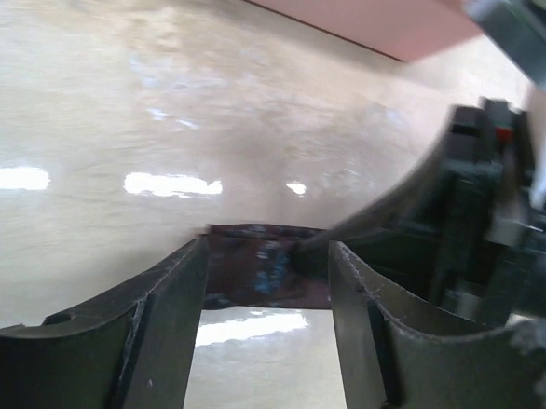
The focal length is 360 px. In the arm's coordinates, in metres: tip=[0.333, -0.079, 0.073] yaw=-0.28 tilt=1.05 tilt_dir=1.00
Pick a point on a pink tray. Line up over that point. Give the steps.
Pink tray: pixel (389, 7)
Spot straight below the gripper: (235, 246)
Error right in the image: about 0.082 m
Error up in the image: about 0.139 m
Image right, in the arm's axes = (cos(yaw), sin(yaw)) = (cos(-0.28), sin(-0.28)) = (0.961, -0.276)
Image up, in the arm's axes = (-sin(yaw), cos(yaw)) = (0.276, 0.961)
Move = error right * image right + error up * image up = 0.082 * (0.961, -0.276) + 0.139 * (0.276, 0.961) = (0.117, 0.111) m
Target = tip + move = (0.333, -0.079) + (0.117, 0.111) = (0.450, 0.032) m
Length of the move = sqrt(0.117^2 + 0.111^2) = 0.161 m
Lined up before the move (within 0.02 m)? 0.161 >= 0.02, so no
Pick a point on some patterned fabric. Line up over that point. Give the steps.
Patterned fabric: pixel (251, 271)
Spot straight below the gripper: (235, 246)
Error right in the image: about 0.009 m
Error up in the image: about -0.012 m
Image right, in the arm's axes = (cos(yaw), sin(yaw)) = (cos(-0.28), sin(-0.28)) = (0.961, -0.276)
Image up, in the arm's axes = (-sin(yaw), cos(yaw)) = (0.276, 0.961)
Move = error right * image right + error up * image up = 0.009 * (0.961, -0.276) + (-0.012) * (0.276, 0.961) = (0.005, -0.014) m
Target = tip + move = (0.333, -0.079) + (0.005, -0.014) = (0.338, -0.093) m
Length of the move = sqrt(0.005^2 + (-0.014)^2) = 0.015 m
Lined up before the move (within 0.02 m)? 0.015 < 0.02, so yes
